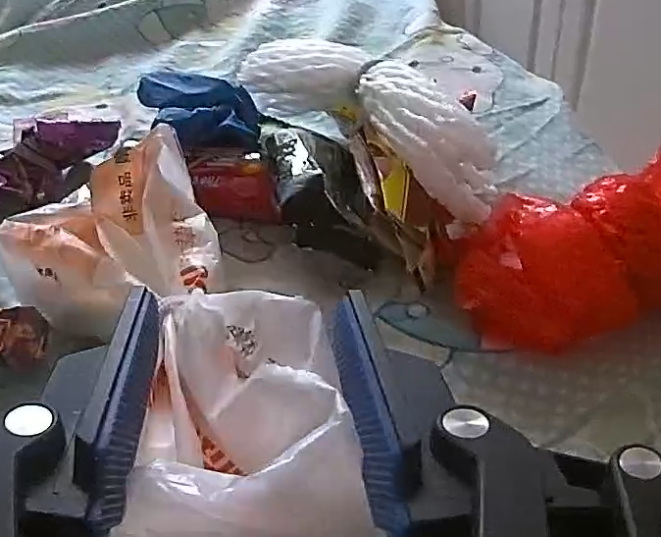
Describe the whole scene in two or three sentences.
Two dark gripper jaws with blue ridged pads are on either side of a white plastic bag that is tied in the middle. Behind it, crumpled wrappers and bundles in purple, blue, red, black and white lie on a pale patterned cloth. Shiny red bundles sit to the right, and a white panelled surface shows in the top right corner.

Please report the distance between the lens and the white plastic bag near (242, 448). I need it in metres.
0.108

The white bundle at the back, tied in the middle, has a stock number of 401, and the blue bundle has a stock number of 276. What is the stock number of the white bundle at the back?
Its stock number is 401.

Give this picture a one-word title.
Clutter

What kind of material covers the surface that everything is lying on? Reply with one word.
Fabric

